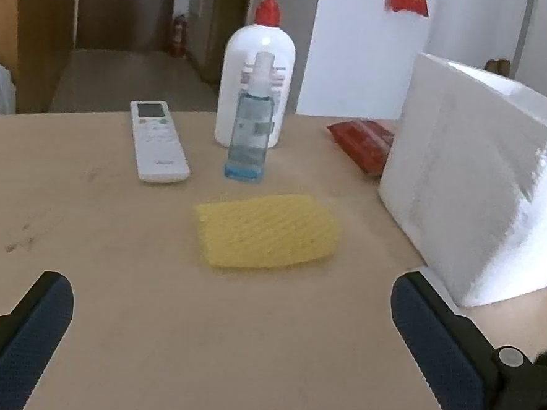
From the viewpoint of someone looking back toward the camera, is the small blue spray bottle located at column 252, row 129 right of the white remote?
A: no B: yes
A
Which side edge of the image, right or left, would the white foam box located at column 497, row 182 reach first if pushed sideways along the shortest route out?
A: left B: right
B
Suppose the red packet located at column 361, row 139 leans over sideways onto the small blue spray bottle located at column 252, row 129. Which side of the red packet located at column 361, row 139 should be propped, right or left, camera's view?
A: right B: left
B
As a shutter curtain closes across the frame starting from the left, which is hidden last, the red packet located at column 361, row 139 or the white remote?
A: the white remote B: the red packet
B
